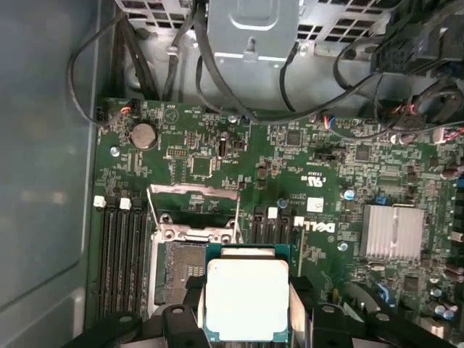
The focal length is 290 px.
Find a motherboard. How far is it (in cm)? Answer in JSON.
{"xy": [309, 190], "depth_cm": 24.0}
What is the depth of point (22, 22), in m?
0.150
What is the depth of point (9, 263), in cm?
15.6
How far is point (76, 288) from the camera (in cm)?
22.9
